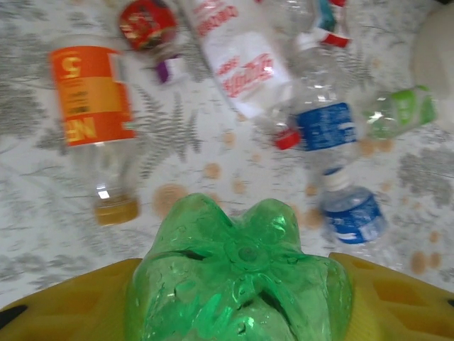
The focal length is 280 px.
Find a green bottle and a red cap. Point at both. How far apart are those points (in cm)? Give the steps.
Green bottle: pixel (398, 113), depth: about 35.2 cm
Red cap: pixel (287, 138), depth: about 32.3 cm
Difference across the image: about 15.3 cm
Depth difference = 35.2 - 32.3 = 2.9 cm
Distance = sqrt(difference across the image^2 + depth difference^2) = sqrt(15.3^2 + 2.9^2) = 15.6 cm
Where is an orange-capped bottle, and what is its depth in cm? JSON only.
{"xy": [86, 60], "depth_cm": 21.6}
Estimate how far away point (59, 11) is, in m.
0.265
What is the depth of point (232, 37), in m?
0.286
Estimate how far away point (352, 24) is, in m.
0.401
